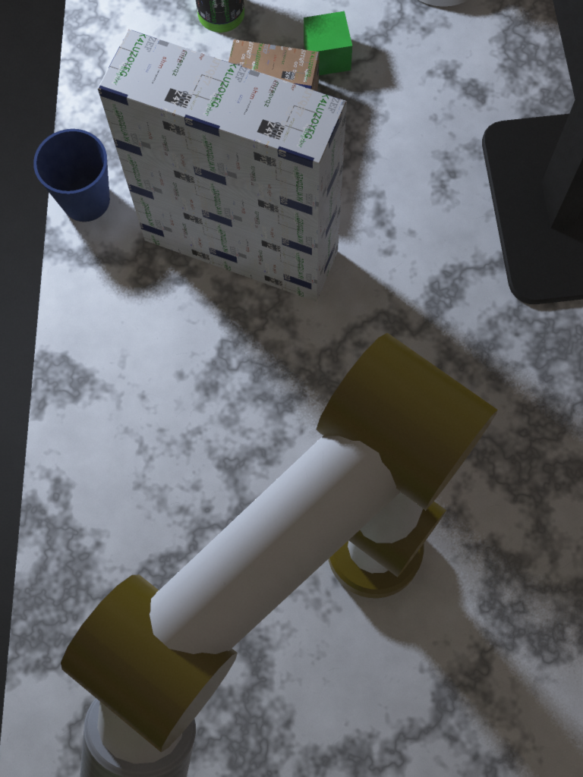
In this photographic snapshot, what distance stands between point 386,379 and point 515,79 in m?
0.77

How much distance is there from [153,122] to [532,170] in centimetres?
46.5

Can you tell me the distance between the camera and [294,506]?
2.032 ft

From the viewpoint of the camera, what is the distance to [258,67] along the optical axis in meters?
1.21

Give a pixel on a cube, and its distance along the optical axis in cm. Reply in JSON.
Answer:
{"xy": [329, 41], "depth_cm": 123.4}

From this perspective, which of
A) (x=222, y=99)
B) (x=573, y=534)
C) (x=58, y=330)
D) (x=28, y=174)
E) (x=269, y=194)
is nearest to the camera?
(x=222, y=99)

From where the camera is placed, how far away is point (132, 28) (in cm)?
129.7

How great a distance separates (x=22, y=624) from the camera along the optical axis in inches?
42.62

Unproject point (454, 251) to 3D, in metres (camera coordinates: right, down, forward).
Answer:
(0.175, -0.147, 1.202)

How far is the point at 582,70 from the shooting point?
1115 millimetres

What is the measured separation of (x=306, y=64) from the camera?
3.969 ft

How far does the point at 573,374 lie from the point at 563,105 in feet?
1.05

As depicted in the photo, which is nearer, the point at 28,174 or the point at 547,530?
the point at 547,530

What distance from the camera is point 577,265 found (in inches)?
46.60

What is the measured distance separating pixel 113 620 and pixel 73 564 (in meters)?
0.48

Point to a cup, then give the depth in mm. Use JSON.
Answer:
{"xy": [74, 171], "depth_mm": 1215}

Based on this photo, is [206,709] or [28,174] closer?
[206,709]

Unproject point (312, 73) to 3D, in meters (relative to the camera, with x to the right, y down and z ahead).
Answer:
(0.023, -0.339, 1.206)

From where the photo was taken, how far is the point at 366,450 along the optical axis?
2.011 feet
